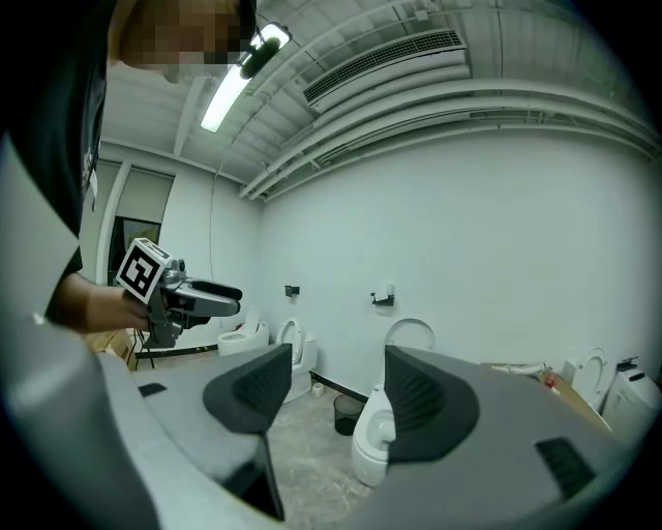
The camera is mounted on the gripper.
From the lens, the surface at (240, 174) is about 215 centimetres away.
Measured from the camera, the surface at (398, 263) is 124 centimetres away.
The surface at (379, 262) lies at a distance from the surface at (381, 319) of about 50 centimetres.
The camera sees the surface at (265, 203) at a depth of 273 centimetres.
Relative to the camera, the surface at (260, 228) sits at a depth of 275 centimetres.
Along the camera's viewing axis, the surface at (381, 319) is 129 centimetres out.
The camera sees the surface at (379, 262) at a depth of 135 centimetres.
